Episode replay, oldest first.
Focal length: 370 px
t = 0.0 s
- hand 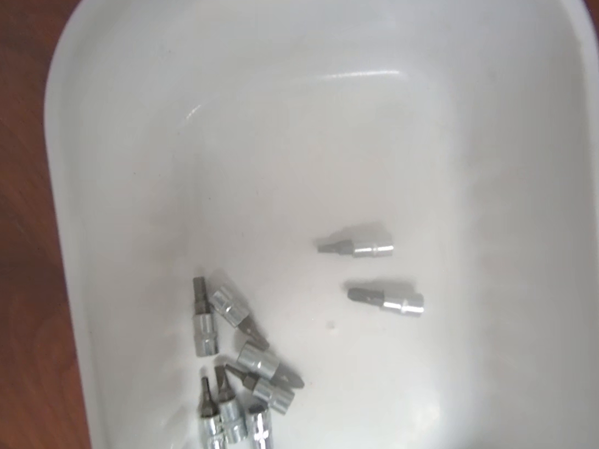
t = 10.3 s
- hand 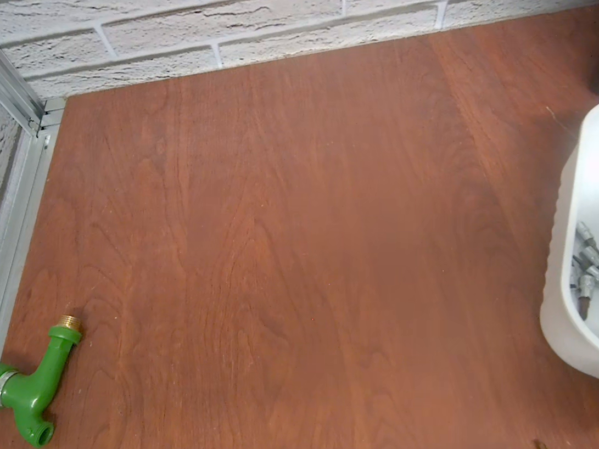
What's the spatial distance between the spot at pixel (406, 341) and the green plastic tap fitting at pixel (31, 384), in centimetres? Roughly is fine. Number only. 33
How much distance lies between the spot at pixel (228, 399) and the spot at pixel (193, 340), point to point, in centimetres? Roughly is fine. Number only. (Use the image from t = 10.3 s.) 6
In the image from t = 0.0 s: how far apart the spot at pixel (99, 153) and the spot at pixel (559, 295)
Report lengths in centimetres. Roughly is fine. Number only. 19
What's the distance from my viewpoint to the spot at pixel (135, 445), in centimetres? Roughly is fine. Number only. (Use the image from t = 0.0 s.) 13
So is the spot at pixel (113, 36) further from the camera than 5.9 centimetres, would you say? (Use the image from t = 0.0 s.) yes
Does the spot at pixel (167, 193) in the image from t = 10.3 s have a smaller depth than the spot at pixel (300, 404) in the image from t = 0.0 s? no
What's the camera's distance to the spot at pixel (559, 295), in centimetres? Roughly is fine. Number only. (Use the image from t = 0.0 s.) 15
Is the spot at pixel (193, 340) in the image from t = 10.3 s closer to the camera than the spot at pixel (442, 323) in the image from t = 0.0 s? no
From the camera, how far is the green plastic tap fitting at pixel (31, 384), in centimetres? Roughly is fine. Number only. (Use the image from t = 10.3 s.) 31
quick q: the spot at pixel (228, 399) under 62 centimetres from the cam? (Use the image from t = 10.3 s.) yes
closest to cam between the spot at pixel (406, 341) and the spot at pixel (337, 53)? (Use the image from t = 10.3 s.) spot at pixel (406, 341)
